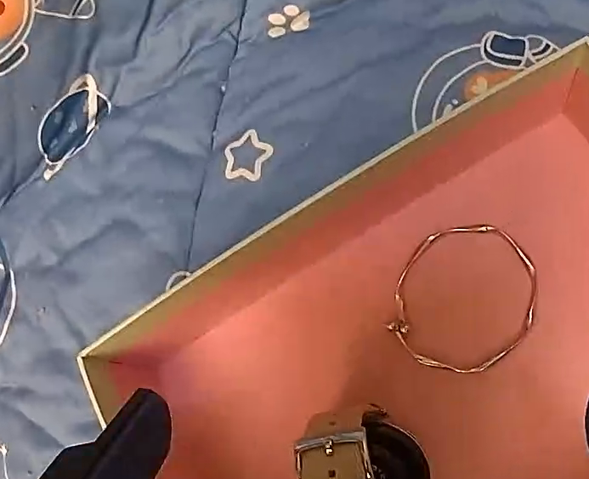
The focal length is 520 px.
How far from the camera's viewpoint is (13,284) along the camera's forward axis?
0.757ft

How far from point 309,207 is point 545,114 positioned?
0.099 m

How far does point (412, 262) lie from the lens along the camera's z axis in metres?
0.183

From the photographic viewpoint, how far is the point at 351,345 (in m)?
0.182

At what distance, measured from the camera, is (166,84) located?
239mm

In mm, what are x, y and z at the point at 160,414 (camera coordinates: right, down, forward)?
(-31, 38, 109)

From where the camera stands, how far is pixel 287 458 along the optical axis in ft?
0.582

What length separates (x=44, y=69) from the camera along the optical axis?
8.51 inches

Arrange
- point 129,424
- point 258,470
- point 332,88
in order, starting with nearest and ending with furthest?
point 129,424
point 258,470
point 332,88

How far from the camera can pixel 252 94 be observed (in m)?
0.223

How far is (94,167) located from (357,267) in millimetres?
136

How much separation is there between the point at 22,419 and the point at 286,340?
0.134 m

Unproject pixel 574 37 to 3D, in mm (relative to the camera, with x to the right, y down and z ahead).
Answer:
(119, -90, 191)

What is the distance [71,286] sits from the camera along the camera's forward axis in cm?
22.2

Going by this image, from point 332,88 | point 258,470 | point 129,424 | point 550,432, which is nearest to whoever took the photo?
point 129,424

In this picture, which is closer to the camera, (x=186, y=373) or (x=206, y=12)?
(x=186, y=373)

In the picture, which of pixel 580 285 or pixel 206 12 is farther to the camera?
pixel 206 12

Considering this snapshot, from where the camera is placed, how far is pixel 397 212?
189 millimetres

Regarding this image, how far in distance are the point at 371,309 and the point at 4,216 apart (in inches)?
7.65

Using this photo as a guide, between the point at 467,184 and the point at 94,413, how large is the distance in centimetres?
17.9

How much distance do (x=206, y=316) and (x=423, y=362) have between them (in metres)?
0.078

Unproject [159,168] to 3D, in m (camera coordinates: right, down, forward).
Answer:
(-0.061, -0.031, 0.227)

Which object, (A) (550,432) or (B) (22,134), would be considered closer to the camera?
(A) (550,432)
